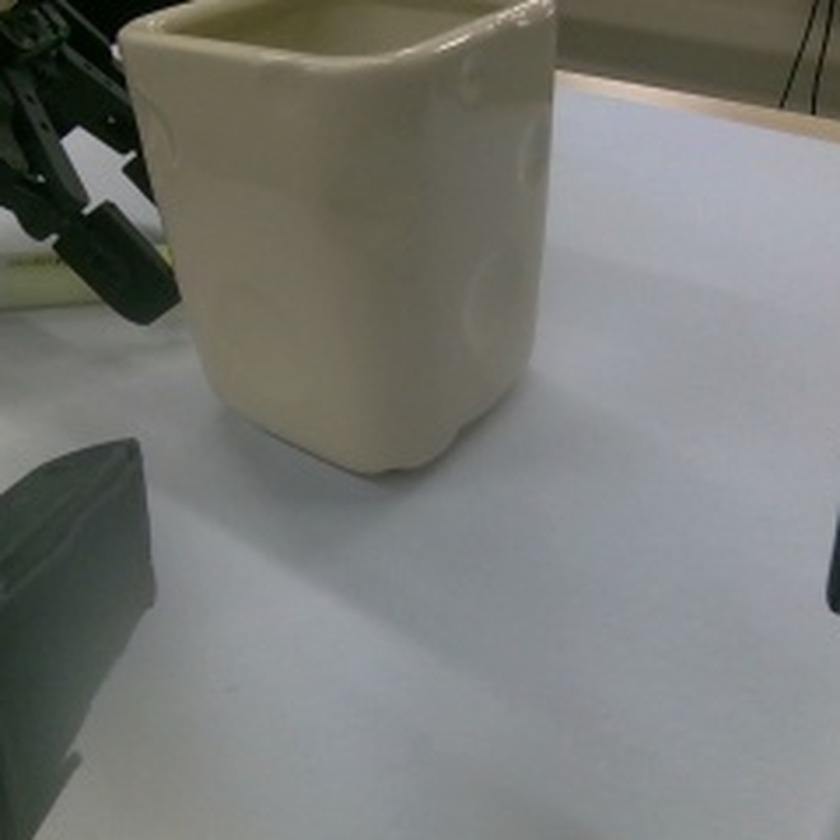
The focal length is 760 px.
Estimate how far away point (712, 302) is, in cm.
27.1
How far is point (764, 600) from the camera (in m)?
0.173
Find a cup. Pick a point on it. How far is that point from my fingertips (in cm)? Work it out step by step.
Where the fingertips would meet: at (478, 463), depth ~ 11.2 cm
Cup: at (344, 117), depth ~ 13.9 cm
Ahead = object depth - fingertip depth = 13.9 - 11.2 = 2.7 cm
Right of the fingertips ~ -2.2 cm
Down from the fingertips ~ -6.2 cm
Distance = sqrt(ahead**2 + right**2 + down**2) = sqrt(2.7**2 + (-2.2)**2 + (-6.2)**2) = 7.1 cm
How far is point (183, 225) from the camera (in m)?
0.180
